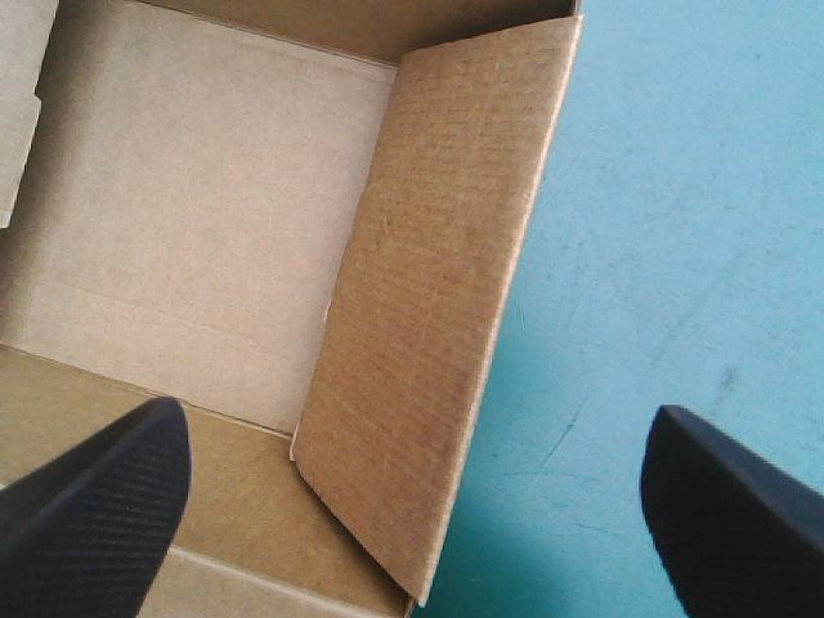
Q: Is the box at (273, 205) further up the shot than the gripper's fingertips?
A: Yes.
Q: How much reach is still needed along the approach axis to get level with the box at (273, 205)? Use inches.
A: Moving straight along its axis, the tool tip reaches the level of the box at (273, 205) after 7.5 inches.
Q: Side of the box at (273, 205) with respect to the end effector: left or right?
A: The box at (273, 205) lies to the gripper's left.
